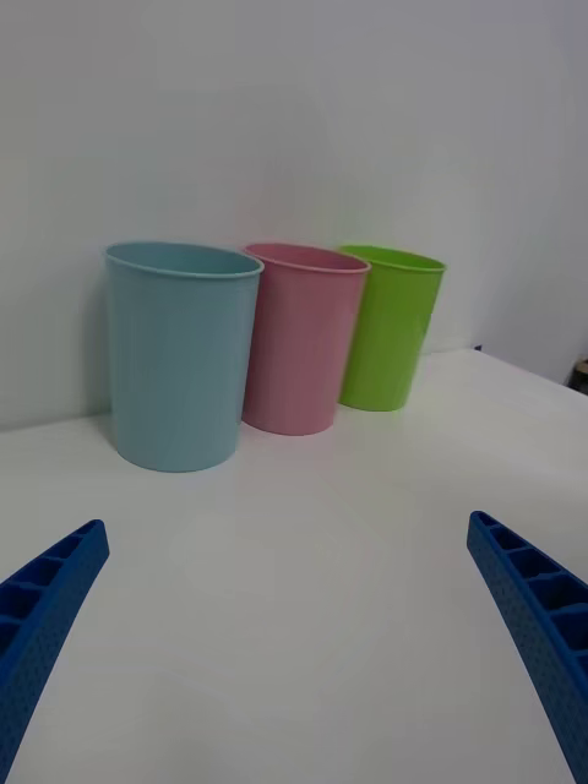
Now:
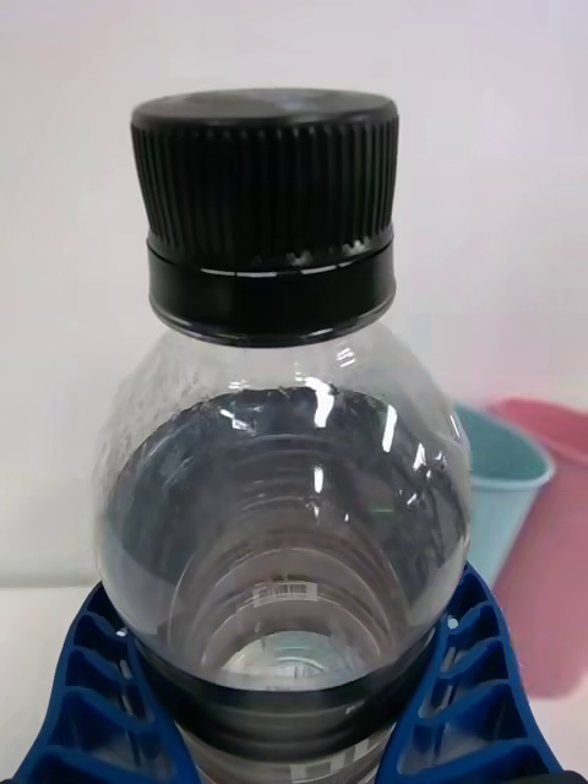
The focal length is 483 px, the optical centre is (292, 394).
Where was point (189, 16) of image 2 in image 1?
out of view
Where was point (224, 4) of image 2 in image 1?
out of view
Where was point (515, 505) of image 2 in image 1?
[242, 288]
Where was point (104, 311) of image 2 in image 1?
out of view
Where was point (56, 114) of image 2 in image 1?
out of view
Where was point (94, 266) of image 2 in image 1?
out of view
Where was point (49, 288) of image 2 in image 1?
out of view
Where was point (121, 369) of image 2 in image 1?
out of view
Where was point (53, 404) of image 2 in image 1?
out of view
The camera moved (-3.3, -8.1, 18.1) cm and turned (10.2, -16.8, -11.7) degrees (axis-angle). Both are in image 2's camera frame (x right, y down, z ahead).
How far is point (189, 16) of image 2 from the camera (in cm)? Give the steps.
In image 1: out of view, so can't triangulate
Depth ≈ 29.7 cm
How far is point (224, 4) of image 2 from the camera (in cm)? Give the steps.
In image 1: out of view, so can't triangulate
Depth ≈ 29.9 cm
